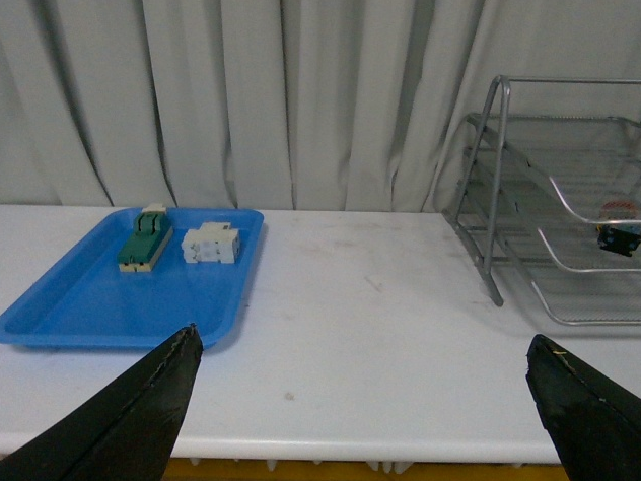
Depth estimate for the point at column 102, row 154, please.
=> Close to 686mm.
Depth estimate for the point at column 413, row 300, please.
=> Close to 530mm.
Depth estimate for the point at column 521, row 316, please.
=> Close to 507mm.
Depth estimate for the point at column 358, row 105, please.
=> Close to 632mm.
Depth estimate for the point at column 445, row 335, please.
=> Close to 474mm.
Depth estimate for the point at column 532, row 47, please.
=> Close to 584mm.
